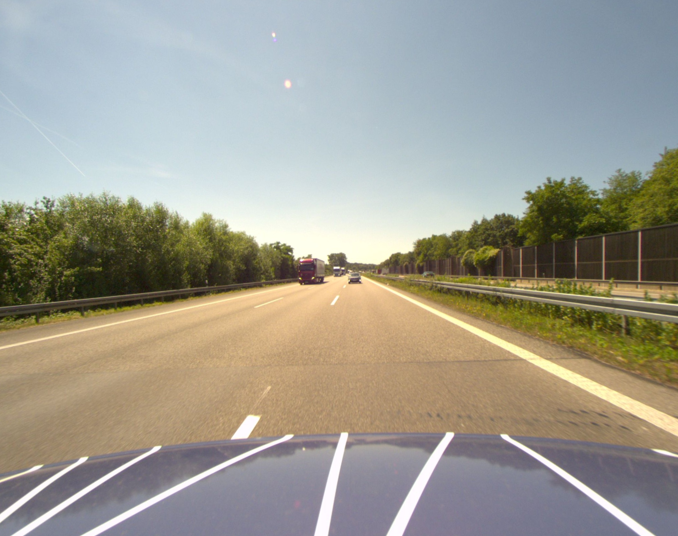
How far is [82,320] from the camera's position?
1357 centimetres

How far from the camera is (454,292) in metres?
16.0

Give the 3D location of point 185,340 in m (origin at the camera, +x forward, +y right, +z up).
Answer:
(8.34, -4.11, -1.95)

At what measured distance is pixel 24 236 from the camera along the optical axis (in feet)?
53.5

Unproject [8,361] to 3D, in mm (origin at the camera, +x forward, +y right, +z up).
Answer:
(6916, -7251, -2049)

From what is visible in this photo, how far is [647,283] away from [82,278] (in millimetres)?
39601

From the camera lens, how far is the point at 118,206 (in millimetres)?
20714

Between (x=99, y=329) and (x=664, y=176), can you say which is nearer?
(x=99, y=329)

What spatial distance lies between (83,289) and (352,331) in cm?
1721

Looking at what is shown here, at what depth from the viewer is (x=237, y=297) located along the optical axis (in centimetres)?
2418

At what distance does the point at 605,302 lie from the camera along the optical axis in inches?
267

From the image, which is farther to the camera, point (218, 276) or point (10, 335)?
point (218, 276)

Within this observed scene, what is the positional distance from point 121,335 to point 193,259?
21.3m

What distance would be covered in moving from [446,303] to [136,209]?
22963 millimetres

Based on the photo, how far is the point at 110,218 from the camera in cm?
2038

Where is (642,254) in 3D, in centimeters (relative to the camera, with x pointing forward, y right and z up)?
(2746, 2717, 119)

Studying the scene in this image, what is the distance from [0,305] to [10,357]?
10.1 m

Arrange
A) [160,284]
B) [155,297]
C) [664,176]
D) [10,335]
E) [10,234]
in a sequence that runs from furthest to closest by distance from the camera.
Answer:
[664,176], [160,284], [155,297], [10,234], [10,335]

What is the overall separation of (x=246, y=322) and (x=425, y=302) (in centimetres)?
881

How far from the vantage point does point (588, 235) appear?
35.1 metres

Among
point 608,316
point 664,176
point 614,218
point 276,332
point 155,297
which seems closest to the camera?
point 608,316

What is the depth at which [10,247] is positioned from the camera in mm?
14302

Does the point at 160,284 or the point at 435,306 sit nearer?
the point at 435,306
